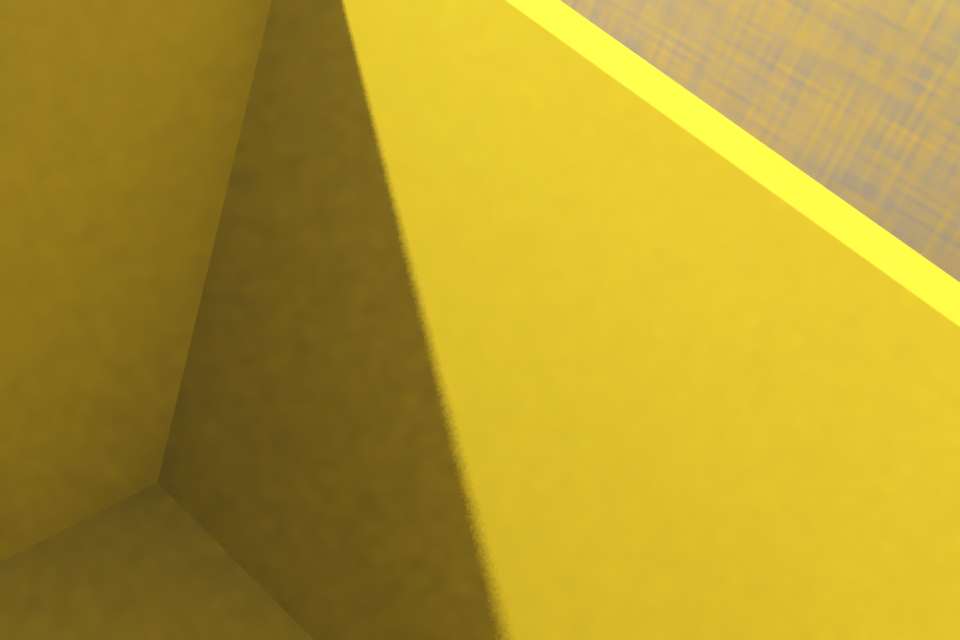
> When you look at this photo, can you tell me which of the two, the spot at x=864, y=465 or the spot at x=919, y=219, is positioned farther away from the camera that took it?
The spot at x=919, y=219
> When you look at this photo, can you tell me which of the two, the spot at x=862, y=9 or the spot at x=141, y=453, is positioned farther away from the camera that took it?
The spot at x=862, y=9
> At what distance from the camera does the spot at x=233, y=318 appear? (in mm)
340 mm
